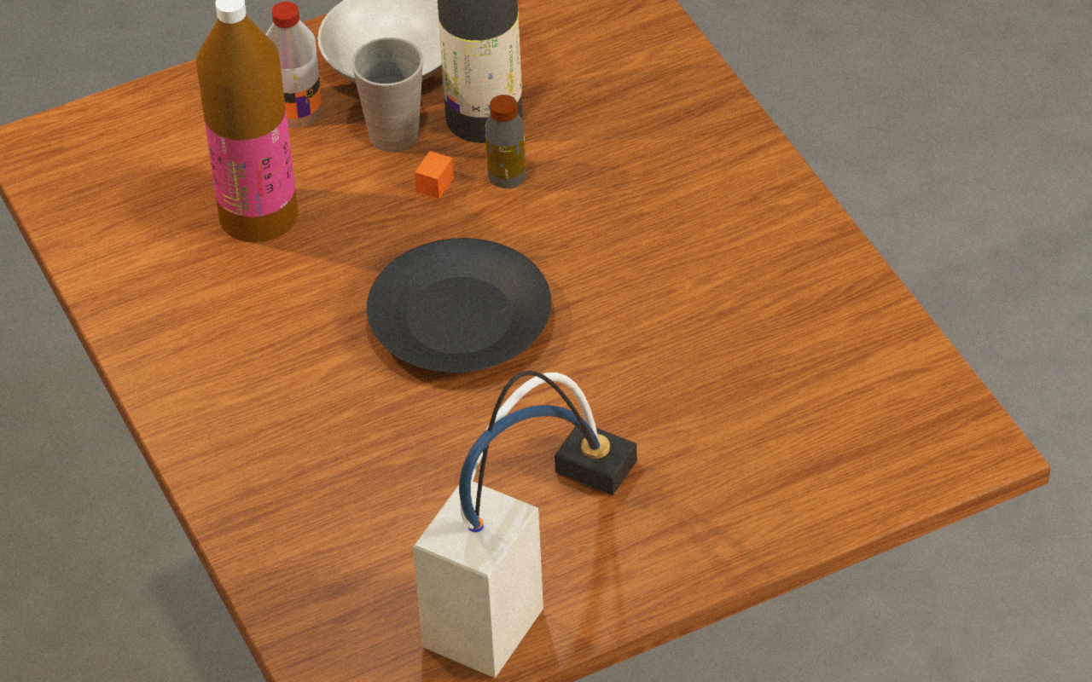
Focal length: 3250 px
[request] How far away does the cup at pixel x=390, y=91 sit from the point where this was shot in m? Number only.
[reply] 3.58
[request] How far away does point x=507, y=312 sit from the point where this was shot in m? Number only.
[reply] 3.48
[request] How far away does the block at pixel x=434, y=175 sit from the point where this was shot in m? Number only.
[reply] 3.59
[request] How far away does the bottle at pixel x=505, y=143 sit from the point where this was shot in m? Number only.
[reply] 3.57
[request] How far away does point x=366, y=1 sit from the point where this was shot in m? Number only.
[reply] 3.79
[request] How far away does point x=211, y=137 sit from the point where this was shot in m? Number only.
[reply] 3.48
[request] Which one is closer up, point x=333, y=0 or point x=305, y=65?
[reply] point x=305, y=65
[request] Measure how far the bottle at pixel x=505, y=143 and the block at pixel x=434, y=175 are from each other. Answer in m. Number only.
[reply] 0.09
